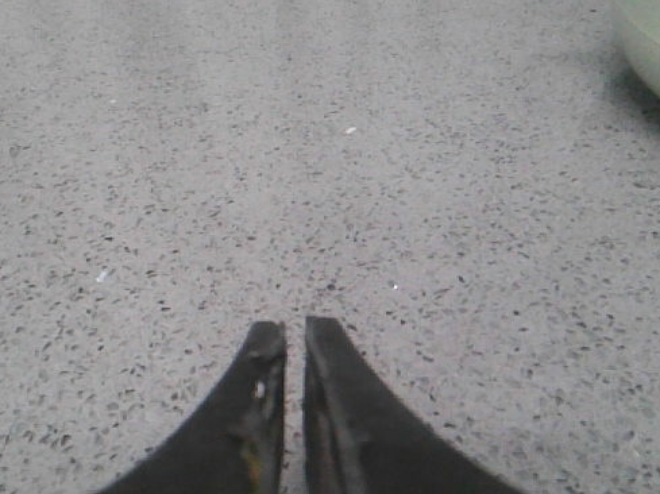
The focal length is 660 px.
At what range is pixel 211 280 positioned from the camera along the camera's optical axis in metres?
0.207

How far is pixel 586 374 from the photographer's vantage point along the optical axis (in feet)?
0.597

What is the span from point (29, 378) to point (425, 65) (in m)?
0.241

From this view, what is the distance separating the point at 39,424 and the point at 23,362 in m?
0.023

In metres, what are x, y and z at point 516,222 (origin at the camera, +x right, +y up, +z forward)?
(0.064, 0.009, 0.232)

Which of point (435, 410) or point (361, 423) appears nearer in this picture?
point (361, 423)

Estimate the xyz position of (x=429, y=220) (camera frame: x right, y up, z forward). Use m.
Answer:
(0.034, 0.009, 0.232)

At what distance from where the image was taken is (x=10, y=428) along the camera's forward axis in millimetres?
165

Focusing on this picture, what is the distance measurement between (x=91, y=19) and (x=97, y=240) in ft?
0.732

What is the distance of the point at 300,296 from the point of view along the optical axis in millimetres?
201

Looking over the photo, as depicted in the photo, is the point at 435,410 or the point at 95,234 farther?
the point at 95,234

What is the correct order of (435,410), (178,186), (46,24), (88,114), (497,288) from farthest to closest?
(46,24)
(88,114)
(178,186)
(497,288)
(435,410)

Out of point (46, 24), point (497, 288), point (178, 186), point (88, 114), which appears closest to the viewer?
point (497, 288)

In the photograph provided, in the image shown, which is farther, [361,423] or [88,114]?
[88,114]

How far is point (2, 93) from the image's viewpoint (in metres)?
0.309

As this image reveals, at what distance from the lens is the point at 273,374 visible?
0.097 metres

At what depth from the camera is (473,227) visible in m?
0.230

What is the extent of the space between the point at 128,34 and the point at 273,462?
1.118 feet

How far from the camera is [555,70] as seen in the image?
1.080 feet

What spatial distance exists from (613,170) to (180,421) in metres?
0.185

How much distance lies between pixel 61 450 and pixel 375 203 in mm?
131

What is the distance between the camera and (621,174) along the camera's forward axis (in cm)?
25.6

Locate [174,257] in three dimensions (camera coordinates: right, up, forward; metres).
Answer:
(-0.051, -0.003, 0.215)
